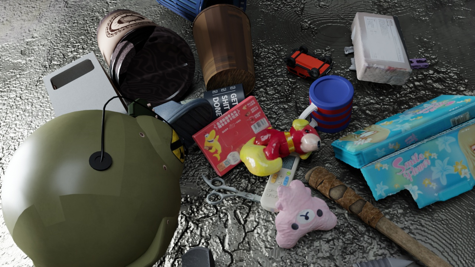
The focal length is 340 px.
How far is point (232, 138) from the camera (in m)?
0.607
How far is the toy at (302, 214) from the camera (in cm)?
51.4
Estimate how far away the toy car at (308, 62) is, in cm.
70.6
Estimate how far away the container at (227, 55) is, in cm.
72.3
